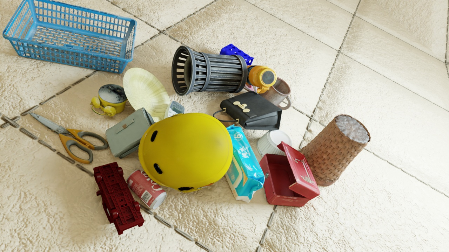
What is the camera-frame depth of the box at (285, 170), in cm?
95.3
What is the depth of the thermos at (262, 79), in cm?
114.5
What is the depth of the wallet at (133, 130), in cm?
85.9
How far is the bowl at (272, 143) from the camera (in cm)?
104.9
